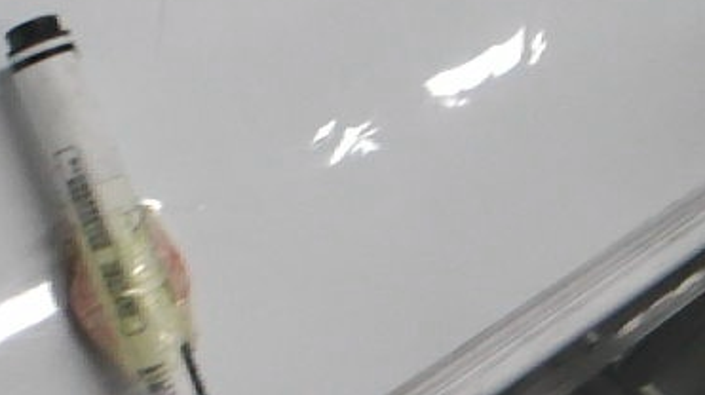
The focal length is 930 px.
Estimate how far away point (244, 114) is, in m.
0.26
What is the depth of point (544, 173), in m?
0.31
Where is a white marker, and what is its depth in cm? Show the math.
Location: (111, 219)
Endpoints: (105, 305), (170, 281)
Apparent size = sqrt((170 - 105)^2 + (305 - 281)^2) = 69 px
True size: about 1.7 cm
Distance from the camera = focal length * true size / apparent size = 930 * 1.7 / 69 = 22.9 cm
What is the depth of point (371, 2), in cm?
27.3
